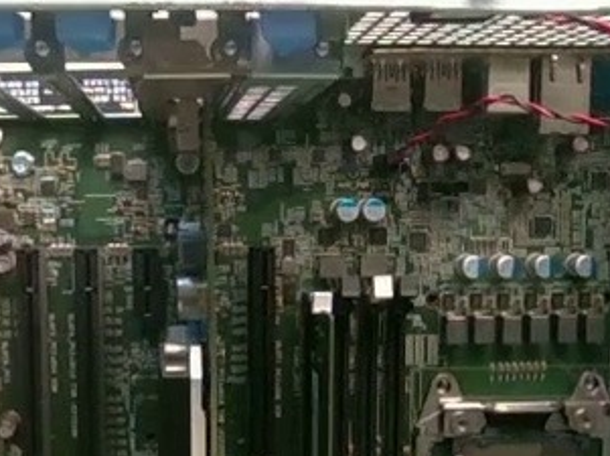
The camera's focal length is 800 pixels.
Depth comparison between point x=256, y=205 and point x=390, y=33: which is farther?
=> point x=256, y=205
How much is the distance from point x=430, y=313 to point x=78, y=347?
=> 12.9 centimetres
Give the depth of point x=254, y=207 relative to the camera.
=> 28.7 centimetres
the camera and point x=452, y=337 less than 20 centimetres apart?
=> no
Checking: how far is point x=250, y=424 from my camera right now?
=> 28.8 centimetres
Is point x=78, y=347 out past 67 centimetres from the camera?
=> no
